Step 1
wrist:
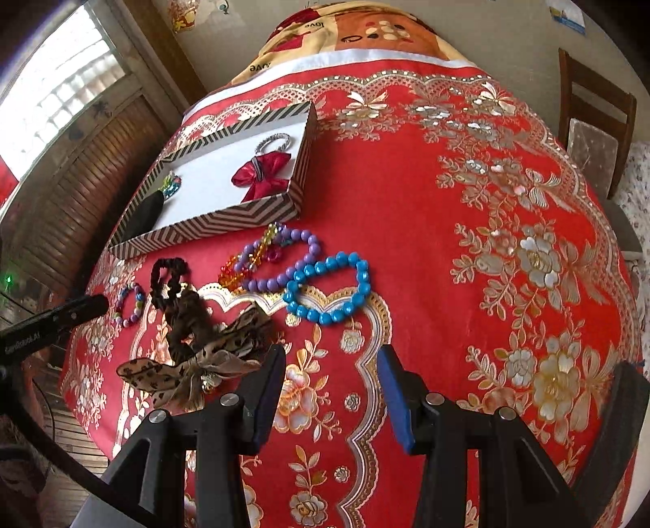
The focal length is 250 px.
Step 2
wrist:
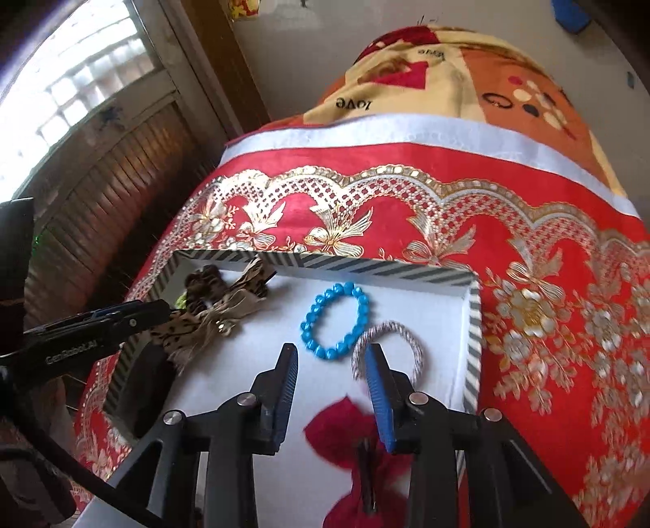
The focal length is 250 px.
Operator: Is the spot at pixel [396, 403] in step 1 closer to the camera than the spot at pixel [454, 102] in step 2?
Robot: yes
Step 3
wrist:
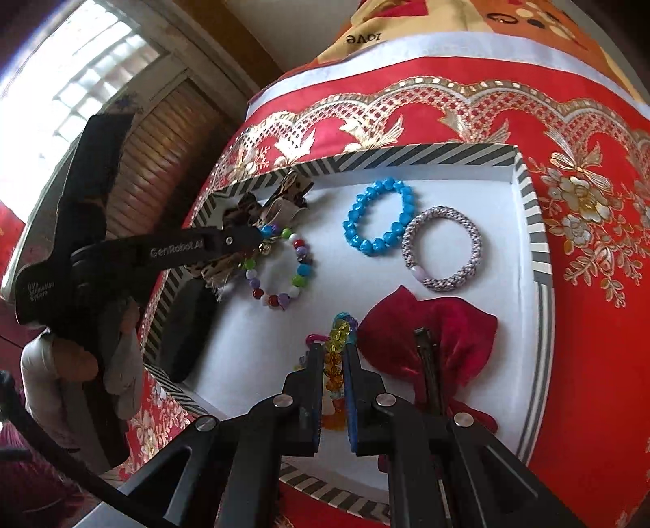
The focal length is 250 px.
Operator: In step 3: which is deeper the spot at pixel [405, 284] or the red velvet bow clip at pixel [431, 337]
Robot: the spot at pixel [405, 284]
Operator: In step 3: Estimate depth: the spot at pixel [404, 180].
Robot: 18.7 centimetres
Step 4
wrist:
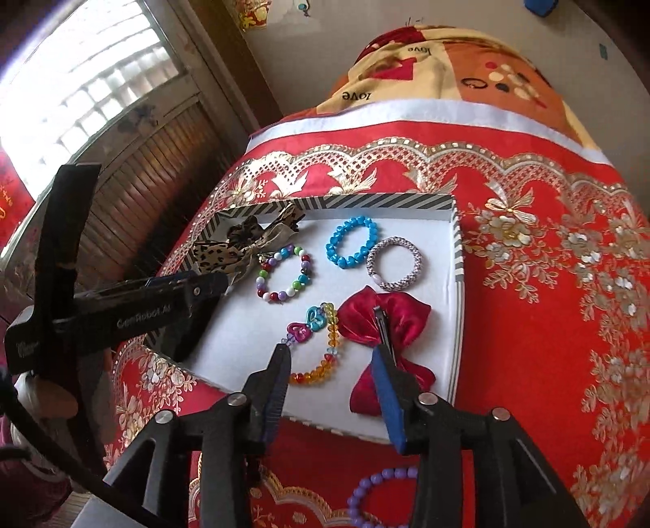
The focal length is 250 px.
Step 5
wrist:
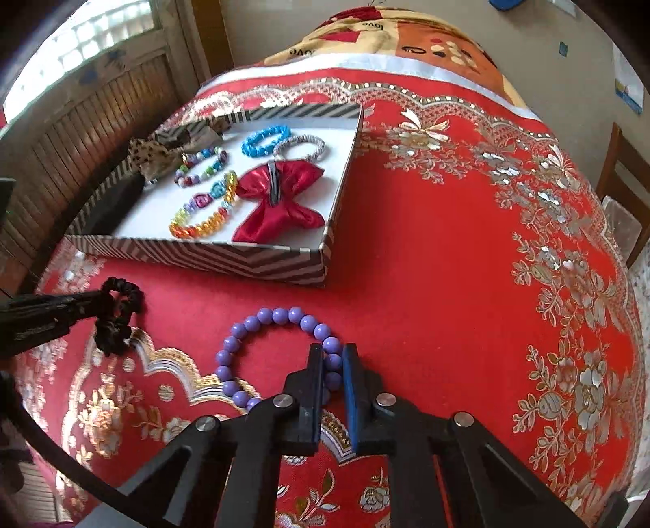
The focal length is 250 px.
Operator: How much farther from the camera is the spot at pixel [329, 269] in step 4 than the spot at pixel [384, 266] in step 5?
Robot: 10.2 centimetres
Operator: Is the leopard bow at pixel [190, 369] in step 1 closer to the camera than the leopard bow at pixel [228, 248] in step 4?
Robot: yes
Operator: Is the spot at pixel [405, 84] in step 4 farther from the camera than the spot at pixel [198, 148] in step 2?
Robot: no
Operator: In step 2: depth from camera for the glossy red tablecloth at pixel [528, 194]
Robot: 19.4 centimetres
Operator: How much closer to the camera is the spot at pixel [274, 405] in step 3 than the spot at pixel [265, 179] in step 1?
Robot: 16.8 centimetres
